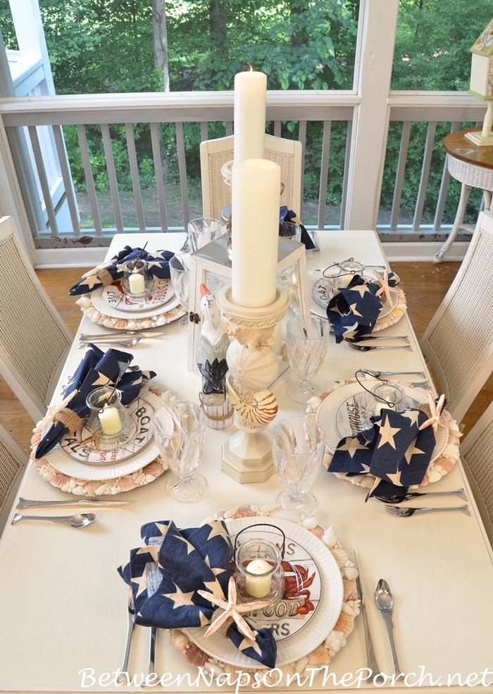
Depth reading at the crystal water goblet at (x=298, y=462)? Use cm. Digits only.
Answer: 169
depth of the blue napkin with tan stars at (x=182, y=582)
Use cm. Digits only.
Answer: 155
Can you tell how far the white nautical plate at (x=284, y=612) is from the camera? Use cm. Digits only.
Answer: 157
How far away from the viewer does the white pillar candle at (x=254, y=232) sit? Use cm. Digits only.
Answer: 149
From the camera, how far is the shell-encrusted candle holder at (x=251, y=384)? Use cm. Digits only.
Answer: 172
